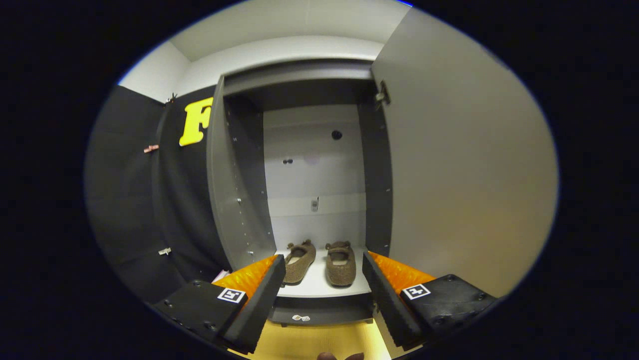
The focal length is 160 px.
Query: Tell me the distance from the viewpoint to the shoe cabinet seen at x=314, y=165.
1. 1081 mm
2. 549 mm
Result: 2
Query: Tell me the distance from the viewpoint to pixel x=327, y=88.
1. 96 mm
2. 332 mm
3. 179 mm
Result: 2
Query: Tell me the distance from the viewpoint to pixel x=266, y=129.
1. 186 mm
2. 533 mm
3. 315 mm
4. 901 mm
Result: 2
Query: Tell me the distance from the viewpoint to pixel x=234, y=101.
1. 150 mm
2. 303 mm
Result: 2
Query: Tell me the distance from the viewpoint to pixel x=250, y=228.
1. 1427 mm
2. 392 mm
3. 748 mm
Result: 2
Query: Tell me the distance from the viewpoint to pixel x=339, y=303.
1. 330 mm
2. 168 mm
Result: 1
